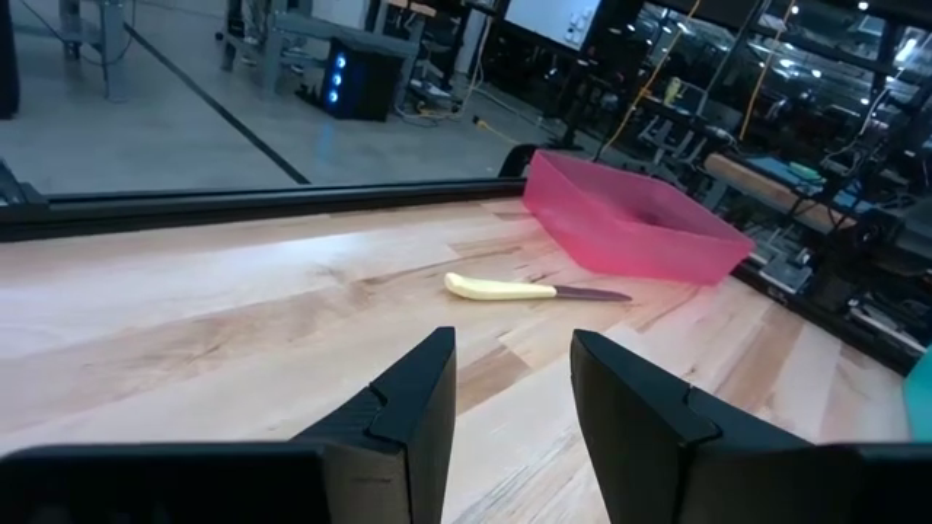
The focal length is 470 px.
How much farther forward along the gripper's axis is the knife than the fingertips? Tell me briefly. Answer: The knife is 25.5 cm ahead.
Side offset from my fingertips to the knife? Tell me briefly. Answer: It's 0.3 cm left.
